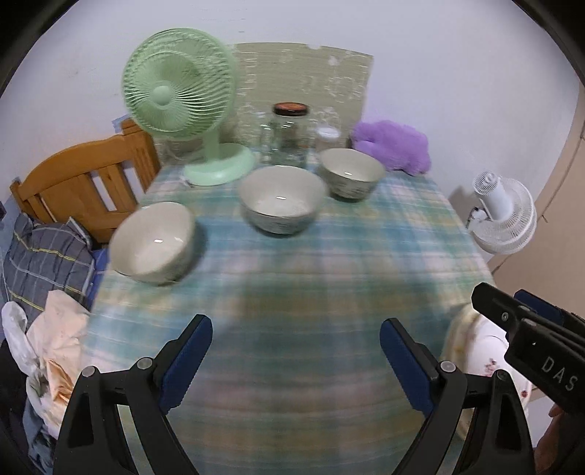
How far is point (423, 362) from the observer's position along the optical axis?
0.230 ft

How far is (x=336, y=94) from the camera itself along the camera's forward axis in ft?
1.413

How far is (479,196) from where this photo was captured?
0.488 metres

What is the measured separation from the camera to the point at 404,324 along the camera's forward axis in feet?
0.856

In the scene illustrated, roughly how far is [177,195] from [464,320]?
1.717ft

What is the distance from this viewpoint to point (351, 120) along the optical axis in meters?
0.484

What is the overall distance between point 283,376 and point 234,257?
0.569 feet

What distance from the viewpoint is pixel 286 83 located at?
0.405 metres

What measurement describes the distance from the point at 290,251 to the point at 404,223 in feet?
0.732

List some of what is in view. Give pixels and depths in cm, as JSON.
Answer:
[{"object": "desk", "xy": [329, 285], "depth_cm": 29.1}]

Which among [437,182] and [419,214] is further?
[437,182]

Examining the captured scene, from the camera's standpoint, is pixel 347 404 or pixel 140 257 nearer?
pixel 347 404

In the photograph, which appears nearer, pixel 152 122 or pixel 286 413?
pixel 286 413

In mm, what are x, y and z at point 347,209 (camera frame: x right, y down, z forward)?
(93, -82, 390)

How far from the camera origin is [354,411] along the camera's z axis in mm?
194

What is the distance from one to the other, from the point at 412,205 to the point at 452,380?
0.435 metres

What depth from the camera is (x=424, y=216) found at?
0.401 metres

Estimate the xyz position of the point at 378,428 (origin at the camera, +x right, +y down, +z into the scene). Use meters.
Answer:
(0.091, 0.190, 0.180)
